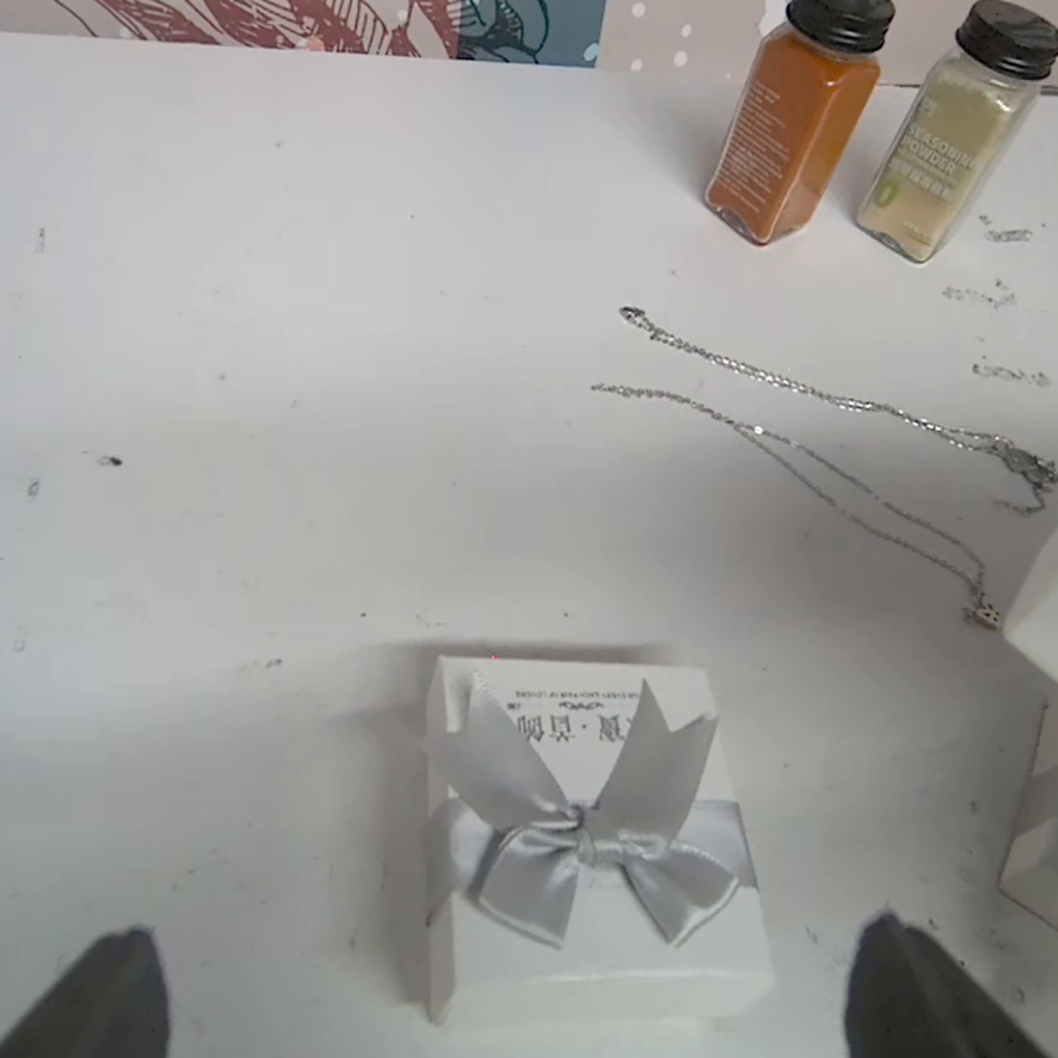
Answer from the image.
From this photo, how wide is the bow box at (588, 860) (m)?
0.077 m

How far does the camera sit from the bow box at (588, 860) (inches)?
8.4 in

